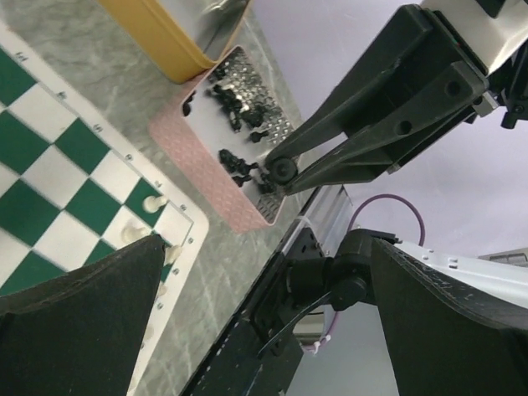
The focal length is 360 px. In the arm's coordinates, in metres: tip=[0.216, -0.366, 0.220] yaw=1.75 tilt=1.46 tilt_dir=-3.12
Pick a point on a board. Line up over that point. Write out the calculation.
Board: at (48, 192)
Spot straight below the gripper: (40, 303)
Offset right in the image ≈ -0.020 m, after correcting for the viewing angle (in raw pixels, the point is right of the landing spot)
Offset up in the image ≈ 0.078 m
Image right, in the arm's axes = (cos(yaw), sin(yaw)) = (cos(1.75), sin(1.75)) = (-0.178, 0.984)
Image up, in the arm's axes = (-sin(yaw), cos(yaw)) = (-0.984, -0.178)
Move = offset right × image right + offset up × image up = -0.020 × (-0.178, 0.984) + 0.078 × (-0.984, -0.178) = (-0.073, -0.034) m
Goal = tip + move = (0.216, -0.366) + (-0.073, -0.034) = (0.143, -0.400) m
Length of the move = √((-0.073)² + (-0.034)²) = 0.081 m
Already lined up (within 0.02 m)? 0.081 ≥ 0.02, so no
